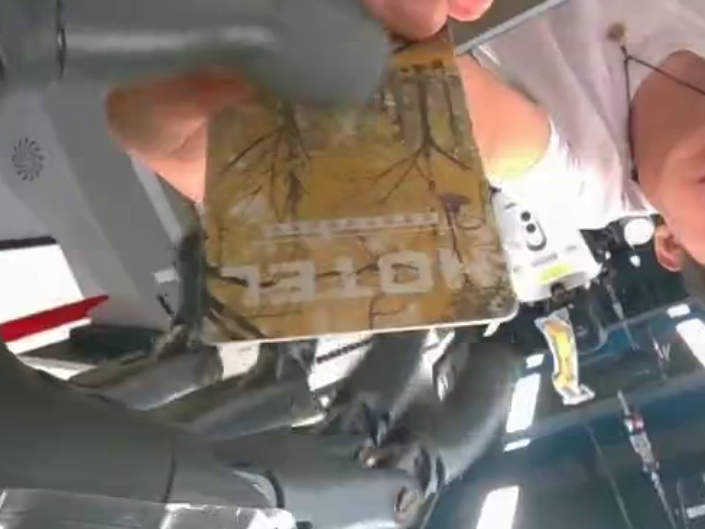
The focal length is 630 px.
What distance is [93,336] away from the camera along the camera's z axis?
1.393m

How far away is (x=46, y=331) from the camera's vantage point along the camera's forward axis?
1398mm

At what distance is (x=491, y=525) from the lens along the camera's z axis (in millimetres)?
3336

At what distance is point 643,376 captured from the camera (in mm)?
4136

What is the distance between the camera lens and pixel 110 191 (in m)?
1.393

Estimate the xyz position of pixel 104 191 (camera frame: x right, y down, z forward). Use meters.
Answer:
(-0.533, -0.156, 1.378)

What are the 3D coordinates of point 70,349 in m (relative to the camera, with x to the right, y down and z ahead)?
(-0.605, 0.183, 1.350)

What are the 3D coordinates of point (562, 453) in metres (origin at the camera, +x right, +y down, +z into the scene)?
(1.420, 1.272, 4.091)

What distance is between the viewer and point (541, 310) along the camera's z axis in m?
2.034

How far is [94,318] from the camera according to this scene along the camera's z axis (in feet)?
4.579

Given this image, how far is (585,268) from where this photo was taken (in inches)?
74.20

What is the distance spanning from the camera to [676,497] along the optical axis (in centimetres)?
194.1
